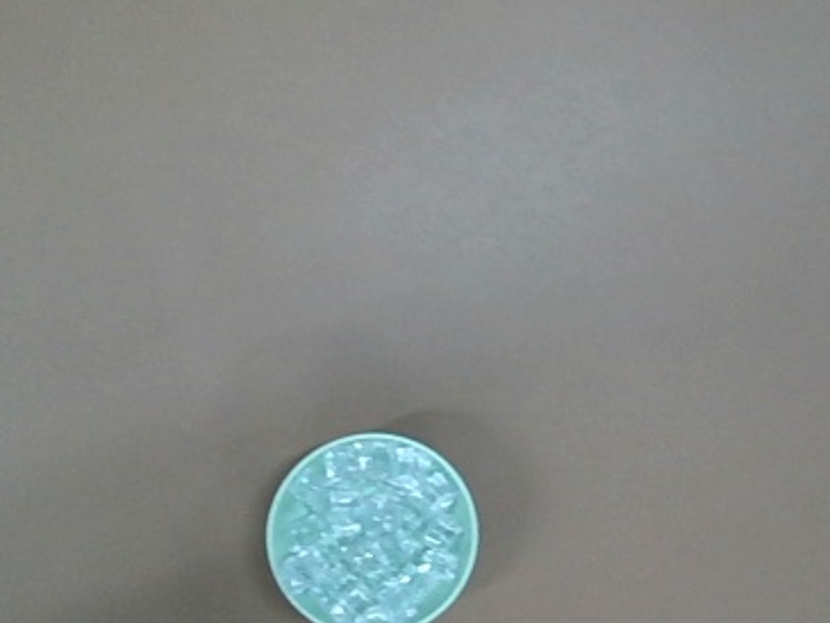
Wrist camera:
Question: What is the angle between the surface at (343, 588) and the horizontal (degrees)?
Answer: Approximately 18 degrees.

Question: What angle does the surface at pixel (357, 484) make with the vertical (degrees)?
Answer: Approximately 79 degrees.

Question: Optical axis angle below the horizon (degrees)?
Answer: Approximately 88 degrees.

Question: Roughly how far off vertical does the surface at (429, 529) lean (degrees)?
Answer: Approximately 78 degrees.

